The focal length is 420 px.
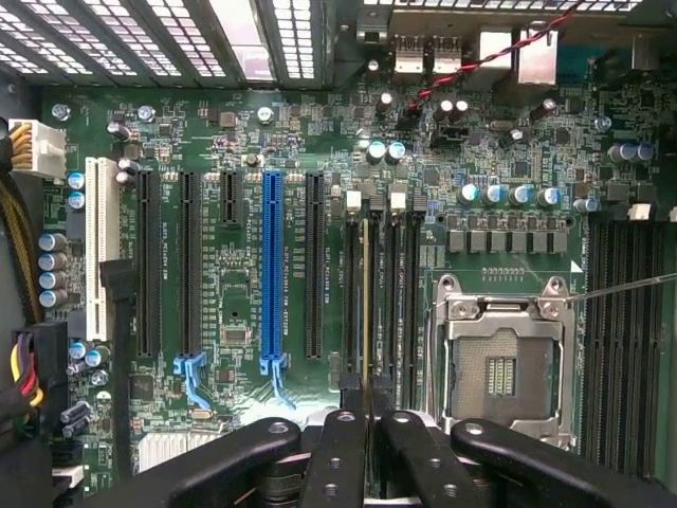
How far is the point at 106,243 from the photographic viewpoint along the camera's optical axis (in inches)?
7.62

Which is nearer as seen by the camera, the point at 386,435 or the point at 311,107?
the point at 386,435

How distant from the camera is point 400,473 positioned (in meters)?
0.091

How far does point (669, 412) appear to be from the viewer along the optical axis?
0.214m

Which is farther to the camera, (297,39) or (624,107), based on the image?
(624,107)

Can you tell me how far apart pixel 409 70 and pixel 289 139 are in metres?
0.065

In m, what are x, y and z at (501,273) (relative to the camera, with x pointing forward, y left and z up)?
(0.210, -0.083, -0.007)

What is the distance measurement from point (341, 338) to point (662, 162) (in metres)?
0.188

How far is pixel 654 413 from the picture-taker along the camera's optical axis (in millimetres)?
213

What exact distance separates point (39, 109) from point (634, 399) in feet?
1.100

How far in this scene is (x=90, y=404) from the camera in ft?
0.685

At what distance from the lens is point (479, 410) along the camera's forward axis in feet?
0.688

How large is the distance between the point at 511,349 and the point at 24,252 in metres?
0.241

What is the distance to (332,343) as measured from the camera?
0.210 m

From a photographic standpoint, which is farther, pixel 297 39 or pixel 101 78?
pixel 101 78

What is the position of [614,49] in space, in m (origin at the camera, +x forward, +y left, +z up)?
(0.196, -0.132, 0.100)

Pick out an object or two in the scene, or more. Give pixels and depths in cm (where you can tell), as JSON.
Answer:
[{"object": "red-black cable", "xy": [476, 64]}, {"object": "ram", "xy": [367, 307]}, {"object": "empty processor socket", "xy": [507, 365], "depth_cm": 21.1}]

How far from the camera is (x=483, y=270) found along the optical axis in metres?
0.210
